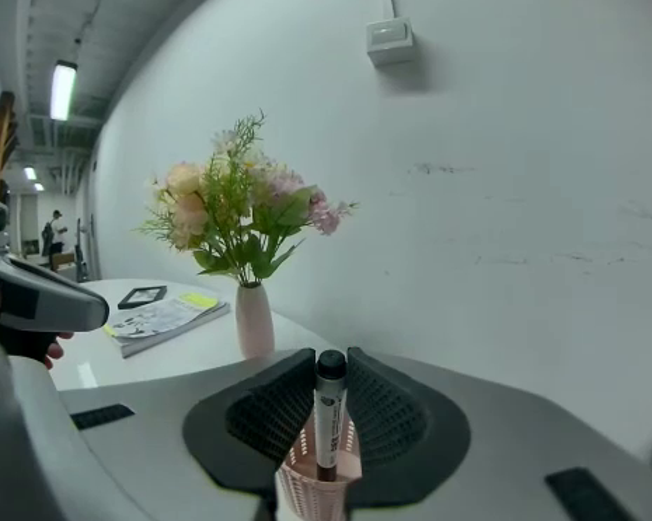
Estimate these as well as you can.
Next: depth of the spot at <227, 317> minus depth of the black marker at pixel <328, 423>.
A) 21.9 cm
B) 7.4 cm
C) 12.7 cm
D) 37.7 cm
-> D)
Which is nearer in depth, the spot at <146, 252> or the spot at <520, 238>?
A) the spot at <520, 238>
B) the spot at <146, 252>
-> A)
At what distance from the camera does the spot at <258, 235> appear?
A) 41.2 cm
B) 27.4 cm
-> B)
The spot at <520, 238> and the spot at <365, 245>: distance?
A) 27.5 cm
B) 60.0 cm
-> A)
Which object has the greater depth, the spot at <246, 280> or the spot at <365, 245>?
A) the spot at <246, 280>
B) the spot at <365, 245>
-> B)
